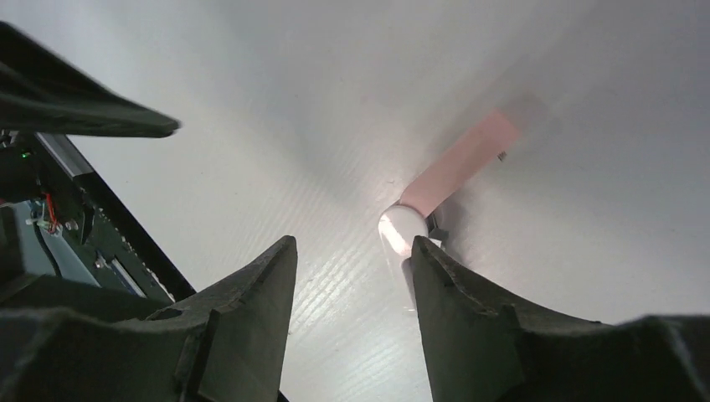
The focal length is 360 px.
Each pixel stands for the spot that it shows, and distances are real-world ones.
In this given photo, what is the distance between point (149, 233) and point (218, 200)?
0.125 meters

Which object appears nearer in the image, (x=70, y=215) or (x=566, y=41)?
(x=566, y=41)

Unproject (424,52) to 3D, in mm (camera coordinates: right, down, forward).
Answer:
(31, -70, 168)

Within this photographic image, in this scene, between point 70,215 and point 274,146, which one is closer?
point 274,146

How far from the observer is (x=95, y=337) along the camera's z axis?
0.038m

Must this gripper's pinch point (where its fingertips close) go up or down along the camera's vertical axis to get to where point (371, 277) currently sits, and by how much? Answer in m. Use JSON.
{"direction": "down", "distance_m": 0.031}

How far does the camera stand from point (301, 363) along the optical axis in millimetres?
293

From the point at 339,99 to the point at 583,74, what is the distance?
0.115 m

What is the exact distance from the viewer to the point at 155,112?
134 millimetres

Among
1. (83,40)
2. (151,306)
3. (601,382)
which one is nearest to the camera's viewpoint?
(601,382)

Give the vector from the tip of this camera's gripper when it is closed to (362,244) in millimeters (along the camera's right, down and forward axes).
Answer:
(5, 10, 73)

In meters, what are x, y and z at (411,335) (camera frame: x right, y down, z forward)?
(0.033, 0.084, 0.225)

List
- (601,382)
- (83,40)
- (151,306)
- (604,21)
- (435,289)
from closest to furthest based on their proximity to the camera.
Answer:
(601,382) < (435,289) < (604,21) < (151,306) < (83,40)

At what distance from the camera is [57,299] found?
6.47 inches

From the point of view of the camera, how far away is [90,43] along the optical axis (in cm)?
30.2

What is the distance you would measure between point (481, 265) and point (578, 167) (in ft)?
0.219

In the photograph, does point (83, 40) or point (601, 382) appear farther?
point (83, 40)

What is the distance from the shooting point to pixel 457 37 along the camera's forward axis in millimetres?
159

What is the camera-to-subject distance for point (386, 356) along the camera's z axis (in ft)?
0.795

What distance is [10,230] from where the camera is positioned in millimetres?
169

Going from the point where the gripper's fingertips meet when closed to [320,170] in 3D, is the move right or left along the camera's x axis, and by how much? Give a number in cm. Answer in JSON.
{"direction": "left", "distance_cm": 2.1}

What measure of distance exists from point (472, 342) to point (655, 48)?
0.425ft

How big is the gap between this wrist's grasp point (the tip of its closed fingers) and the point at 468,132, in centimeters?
7.4

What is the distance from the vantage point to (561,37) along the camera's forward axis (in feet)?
0.459

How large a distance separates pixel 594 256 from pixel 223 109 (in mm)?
234

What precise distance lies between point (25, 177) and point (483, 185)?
1.596 feet

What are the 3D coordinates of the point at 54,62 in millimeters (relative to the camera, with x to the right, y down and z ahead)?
(-117, -54, 137)
